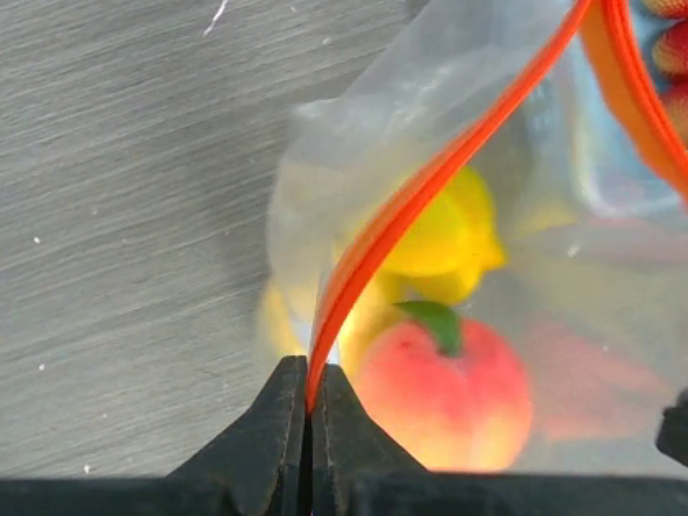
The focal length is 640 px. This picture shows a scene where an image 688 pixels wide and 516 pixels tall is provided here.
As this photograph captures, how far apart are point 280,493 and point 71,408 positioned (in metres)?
0.330

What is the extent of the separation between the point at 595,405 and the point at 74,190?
1.104 feet

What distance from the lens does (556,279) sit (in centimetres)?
39.6

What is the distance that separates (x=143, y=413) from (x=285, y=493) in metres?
0.316

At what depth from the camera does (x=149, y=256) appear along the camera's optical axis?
14.15 inches

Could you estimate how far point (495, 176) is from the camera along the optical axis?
386 mm

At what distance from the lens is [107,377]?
361 millimetres

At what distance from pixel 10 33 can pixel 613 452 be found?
430 mm

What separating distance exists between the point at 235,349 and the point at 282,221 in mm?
78

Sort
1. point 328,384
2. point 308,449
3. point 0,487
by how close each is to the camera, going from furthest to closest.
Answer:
point 328,384
point 308,449
point 0,487

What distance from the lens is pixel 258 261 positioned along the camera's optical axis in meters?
0.365

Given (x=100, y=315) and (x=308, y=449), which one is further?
(x=100, y=315)

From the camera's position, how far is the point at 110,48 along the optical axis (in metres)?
0.352

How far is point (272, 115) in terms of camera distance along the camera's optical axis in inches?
14.20

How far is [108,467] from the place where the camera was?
1.196ft

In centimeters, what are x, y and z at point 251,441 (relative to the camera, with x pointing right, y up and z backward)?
(-1.4, -2.7, -9.3)

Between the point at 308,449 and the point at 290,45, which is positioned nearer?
the point at 308,449

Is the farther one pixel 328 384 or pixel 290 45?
pixel 290 45

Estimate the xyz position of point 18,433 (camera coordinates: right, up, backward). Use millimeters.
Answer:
(-190, -102, -359)

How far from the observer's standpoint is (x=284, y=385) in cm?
12.3

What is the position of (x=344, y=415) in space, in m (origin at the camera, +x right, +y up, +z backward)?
(0.000, -0.026, -0.106)

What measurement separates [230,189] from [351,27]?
0.111m

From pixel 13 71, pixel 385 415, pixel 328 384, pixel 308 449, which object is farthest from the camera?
pixel 13 71
